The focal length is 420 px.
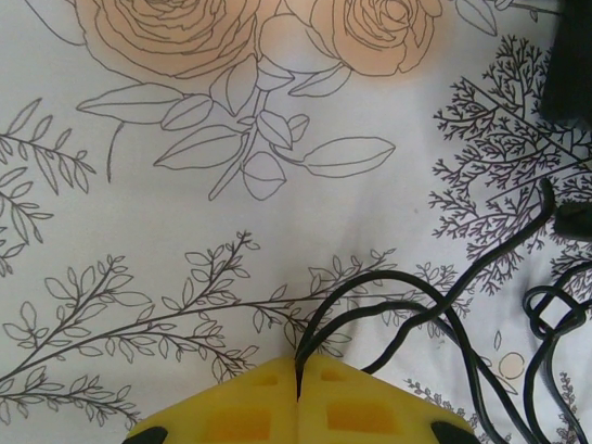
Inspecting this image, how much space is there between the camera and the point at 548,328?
0.11 m

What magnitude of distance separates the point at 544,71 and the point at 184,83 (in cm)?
8.1

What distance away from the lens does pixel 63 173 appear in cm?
8.0

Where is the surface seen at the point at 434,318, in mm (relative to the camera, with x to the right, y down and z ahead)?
(32, 23, 100)

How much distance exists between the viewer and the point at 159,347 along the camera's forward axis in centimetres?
8.8

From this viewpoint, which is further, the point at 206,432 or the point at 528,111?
the point at 528,111

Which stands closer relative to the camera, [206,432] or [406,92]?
[206,432]

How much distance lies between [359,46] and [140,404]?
0.292ft

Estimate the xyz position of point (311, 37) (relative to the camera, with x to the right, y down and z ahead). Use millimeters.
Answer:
(3, -38, 86)

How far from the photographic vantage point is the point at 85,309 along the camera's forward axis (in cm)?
8.4

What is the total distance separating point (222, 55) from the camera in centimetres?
8.3

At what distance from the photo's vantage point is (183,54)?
8.2 cm

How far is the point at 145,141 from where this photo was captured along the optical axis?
8.3cm

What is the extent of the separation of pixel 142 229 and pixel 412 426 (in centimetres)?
6.0

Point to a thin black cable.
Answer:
(314, 321)

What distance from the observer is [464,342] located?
10.1 centimetres

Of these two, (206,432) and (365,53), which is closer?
(206,432)
